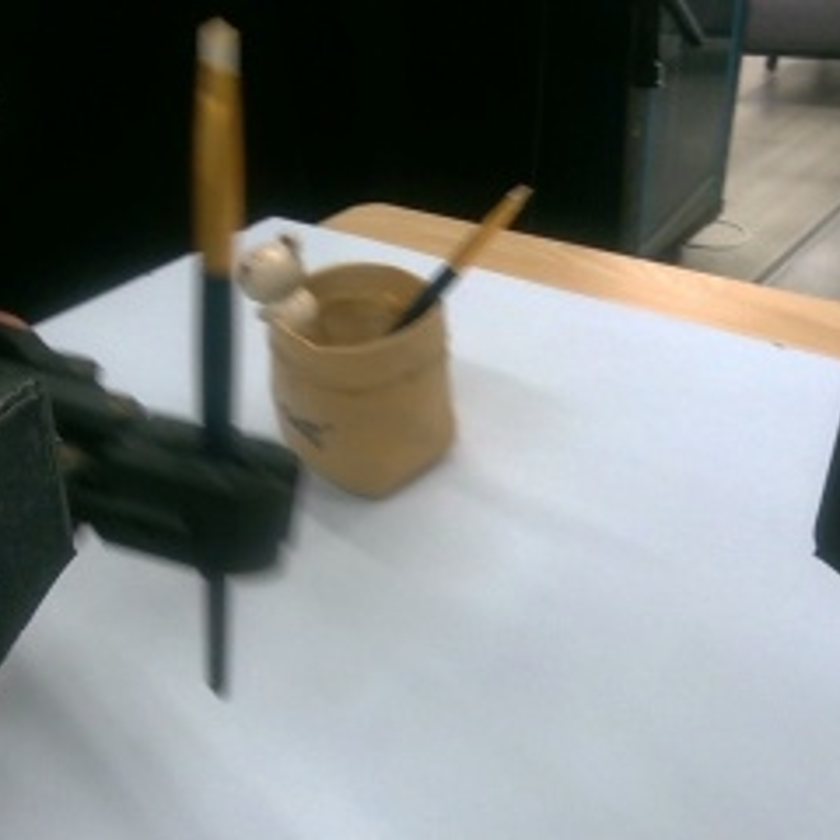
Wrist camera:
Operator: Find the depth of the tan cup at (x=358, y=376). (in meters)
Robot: Approx. 0.291 m.
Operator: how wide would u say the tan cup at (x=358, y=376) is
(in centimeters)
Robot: Approx. 7.2 cm.
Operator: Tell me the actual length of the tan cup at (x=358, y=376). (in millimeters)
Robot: Approx. 104 mm.
